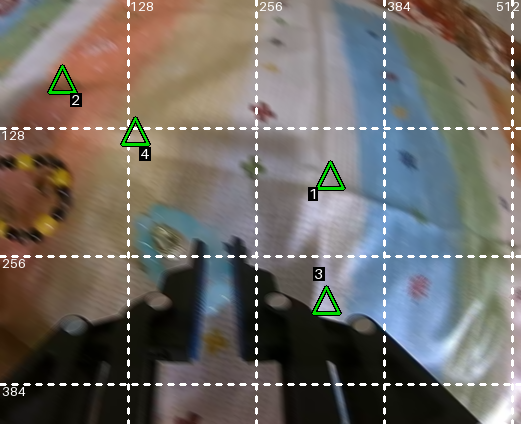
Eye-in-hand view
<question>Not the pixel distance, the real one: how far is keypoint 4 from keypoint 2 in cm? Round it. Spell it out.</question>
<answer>twelve centimetres</answer>
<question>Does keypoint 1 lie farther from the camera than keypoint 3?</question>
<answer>yes</answer>
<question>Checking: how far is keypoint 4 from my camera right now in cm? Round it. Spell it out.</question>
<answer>eighteen centimetres</answer>
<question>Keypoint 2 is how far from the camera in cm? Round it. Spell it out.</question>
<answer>nineteen centimetres</answer>
